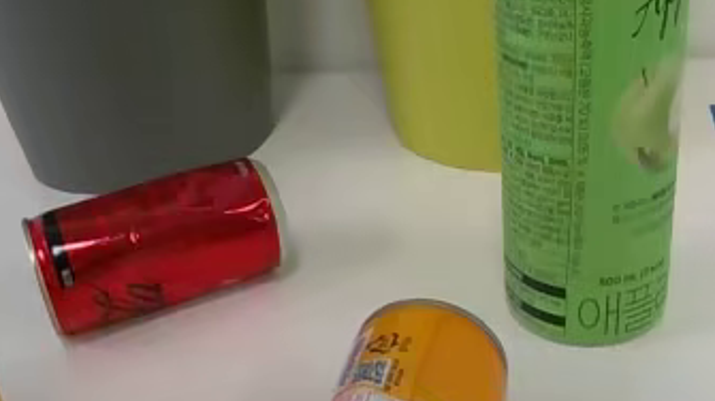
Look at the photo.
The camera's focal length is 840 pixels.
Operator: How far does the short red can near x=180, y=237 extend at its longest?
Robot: 10.3 centimetres
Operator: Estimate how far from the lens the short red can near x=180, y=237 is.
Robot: 34.9 centimetres
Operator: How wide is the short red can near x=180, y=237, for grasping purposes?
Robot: 5.4 centimetres
